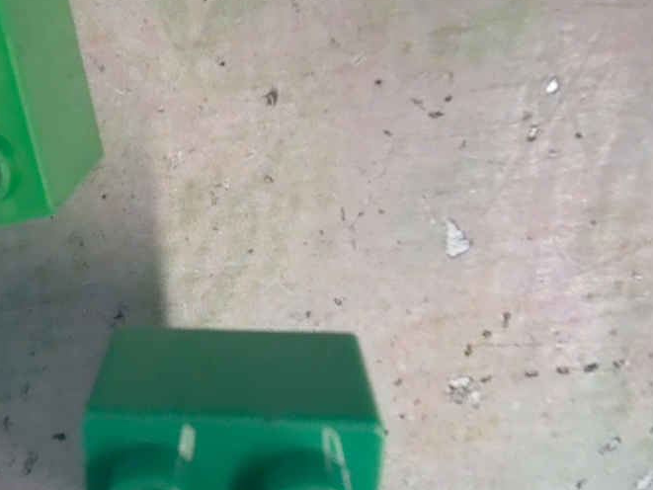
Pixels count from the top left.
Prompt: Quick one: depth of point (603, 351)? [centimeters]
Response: Its depth is about 14.4 centimeters.

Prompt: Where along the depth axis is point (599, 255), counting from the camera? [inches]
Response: About 5.4 inches.

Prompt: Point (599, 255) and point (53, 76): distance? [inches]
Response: Close to 4.1 inches.

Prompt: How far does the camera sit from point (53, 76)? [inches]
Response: It's roughly 3.5 inches from the lens.

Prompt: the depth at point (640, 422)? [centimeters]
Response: About 15.1 centimeters from the camera.

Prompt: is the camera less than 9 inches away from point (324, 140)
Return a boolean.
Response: true

